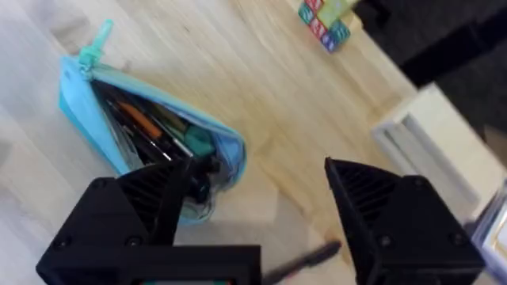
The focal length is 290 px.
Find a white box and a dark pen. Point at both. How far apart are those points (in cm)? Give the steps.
White box: at (419, 126), depth ≈ 42.0 cm
Dark pen: at (305, 261), depth ≈ 37.0 cm
Difference in the image plane ≈ 24.7 cm
Depth difference = 42.0 − 37.0 = 5.0 cm
Total distance = √(difference in the image plane² + depth difference²) = √(24.7² + 5.0²) = 25.2 cm
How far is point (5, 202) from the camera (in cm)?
31.0
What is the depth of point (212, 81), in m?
0.407
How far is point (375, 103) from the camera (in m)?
0.475
